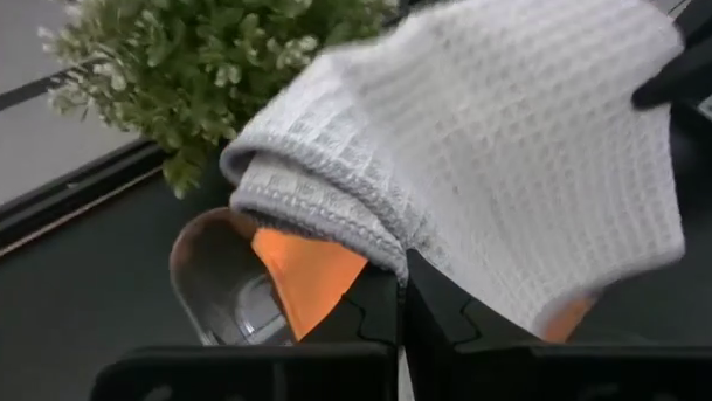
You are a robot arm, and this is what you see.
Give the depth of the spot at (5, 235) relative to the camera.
10.6 inches
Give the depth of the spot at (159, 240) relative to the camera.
11.5 inches
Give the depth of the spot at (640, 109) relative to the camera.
6.0 inches
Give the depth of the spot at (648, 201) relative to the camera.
6.3 inches
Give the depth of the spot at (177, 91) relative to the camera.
6.3 inches
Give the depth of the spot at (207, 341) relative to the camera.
10.3 inches
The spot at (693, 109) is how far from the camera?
17.2 inches
